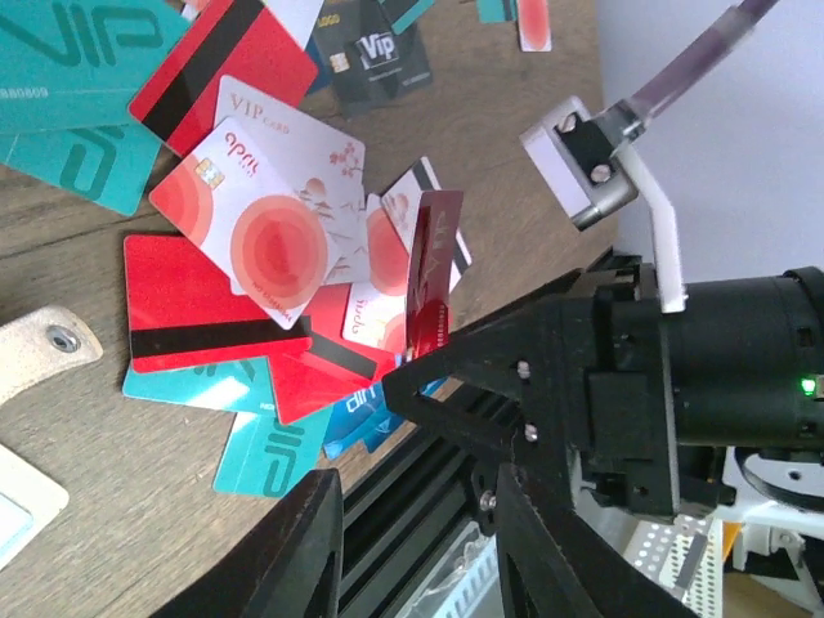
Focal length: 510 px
Operator: Judging by the photo, is the white card seen at (316, 157) more to the left or more to the right than the teal card seen at (79, 57)?
(A) right
(B) left
Robot: (A) right
Operator: Can you tell me whether the red circle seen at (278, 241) or the red VIP card seen at (236, 39) is farther from the gripper's fingertips?
(A) the red circle
(B) the red VIP card
Robot: (B) the red VIP card
Operator: If the white card seen at (316, 157) is your reference, is the teal card seen at (79, 57) up or down in this image?
(A) up
(B) down
Robot: (A) up
